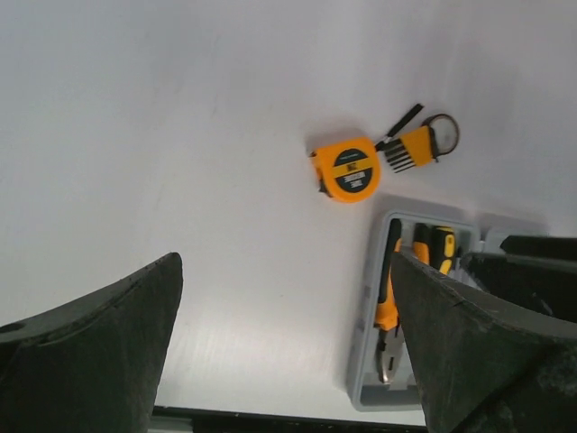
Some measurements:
How much farther into the scene does the point at (485, 210) lie than the point at (466, 262)?
0.163 m

Which is the closer of the two, the point at (59, 147) or the point at (83, 330)?
the point at (83, 330)

The point at (280, 359) — depth?
0.336 m

The point at (485, 210) is how far from the point at (185, 134)?
0.334 m

i need the depth for the point at (287, 86)
0.319 m

Camera-to-point at (185, 134) range?
0.295 m

